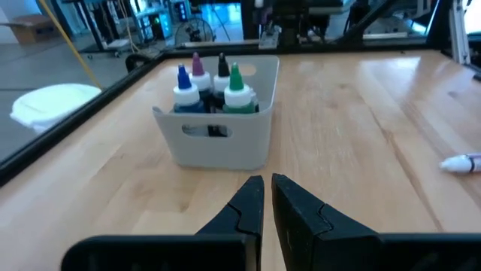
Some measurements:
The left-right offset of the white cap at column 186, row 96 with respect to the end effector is 2.8 inches left.
